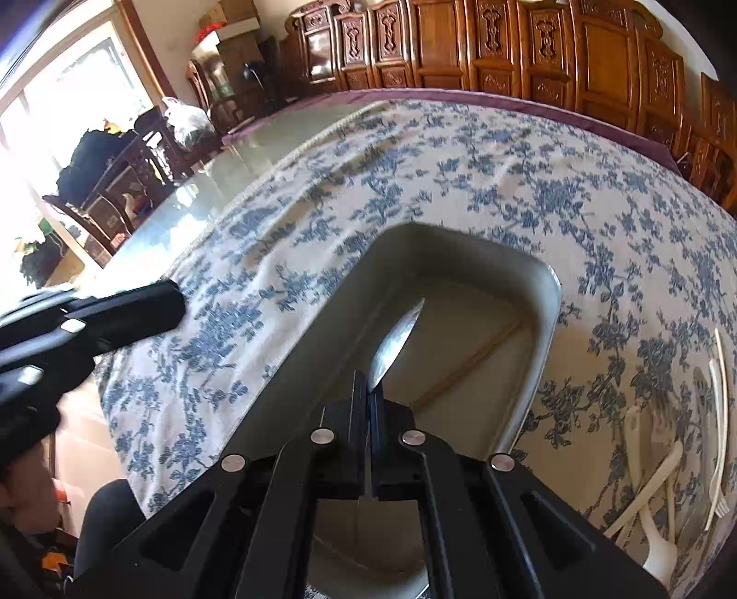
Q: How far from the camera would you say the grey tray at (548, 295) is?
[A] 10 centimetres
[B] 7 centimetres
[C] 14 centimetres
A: C
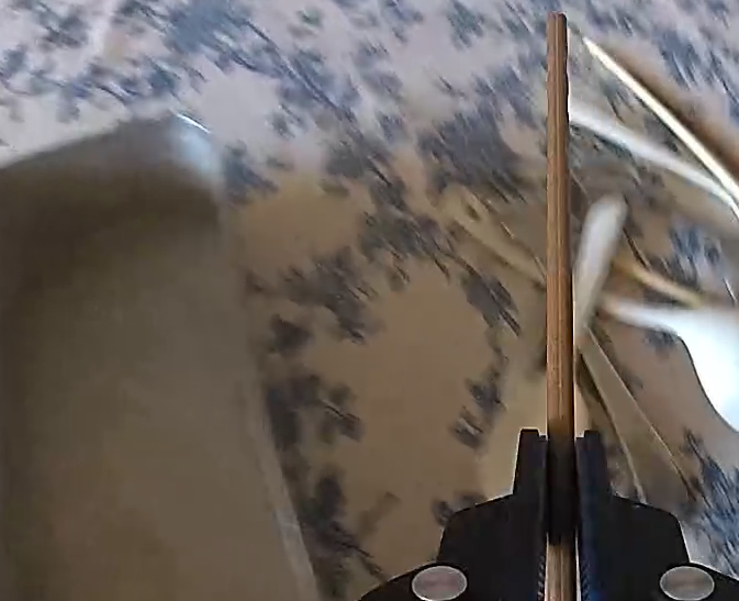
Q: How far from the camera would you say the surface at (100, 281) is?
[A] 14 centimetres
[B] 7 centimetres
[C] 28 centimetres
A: C
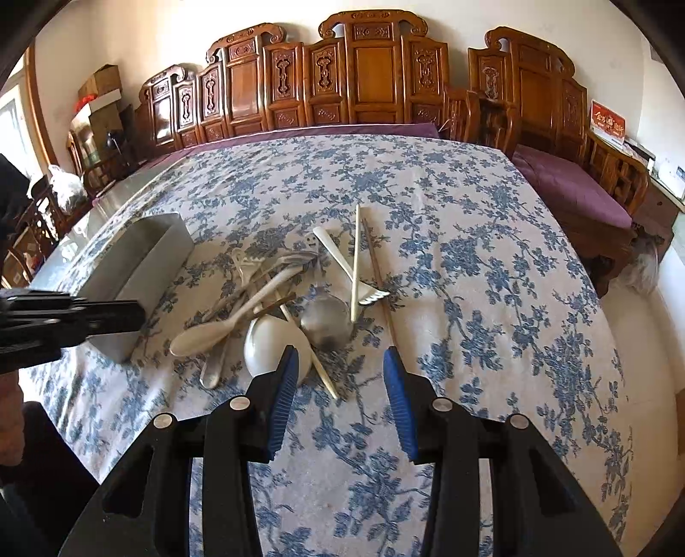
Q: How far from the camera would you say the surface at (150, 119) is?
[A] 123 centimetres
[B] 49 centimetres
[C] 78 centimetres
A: A
